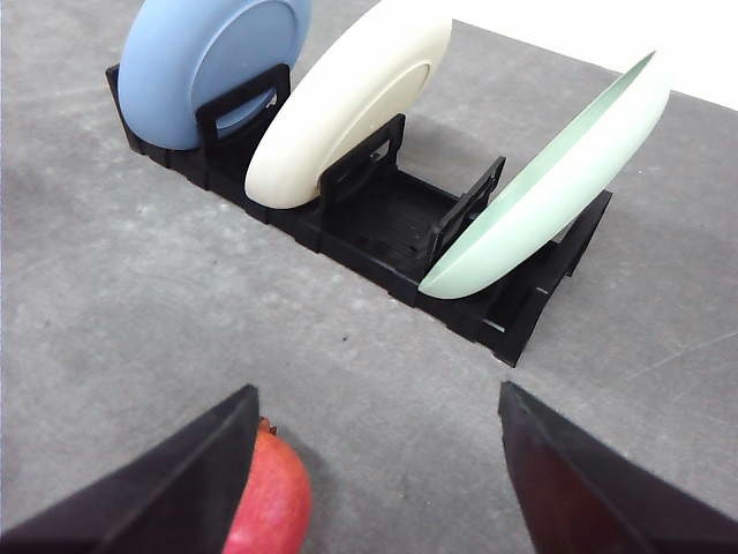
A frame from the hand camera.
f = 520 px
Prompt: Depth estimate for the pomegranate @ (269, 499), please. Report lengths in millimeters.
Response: 230 mm

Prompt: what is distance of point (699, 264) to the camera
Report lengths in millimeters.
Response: 437 mm

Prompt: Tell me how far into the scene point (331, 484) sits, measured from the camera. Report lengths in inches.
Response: 11.8 in

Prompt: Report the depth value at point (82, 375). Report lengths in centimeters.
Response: 33.5 cm

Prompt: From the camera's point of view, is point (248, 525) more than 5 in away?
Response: Yep

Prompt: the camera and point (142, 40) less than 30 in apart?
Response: Yep

